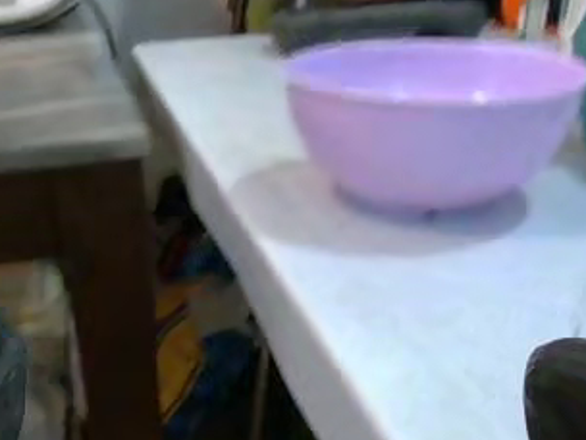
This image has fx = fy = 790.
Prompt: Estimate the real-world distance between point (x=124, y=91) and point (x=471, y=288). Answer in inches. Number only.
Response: 14.8

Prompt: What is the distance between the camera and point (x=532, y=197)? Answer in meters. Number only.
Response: 0.404

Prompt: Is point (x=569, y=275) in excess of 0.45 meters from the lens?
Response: No.

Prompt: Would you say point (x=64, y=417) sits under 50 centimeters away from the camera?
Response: No.

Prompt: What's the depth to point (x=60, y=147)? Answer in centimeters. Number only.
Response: 49.6

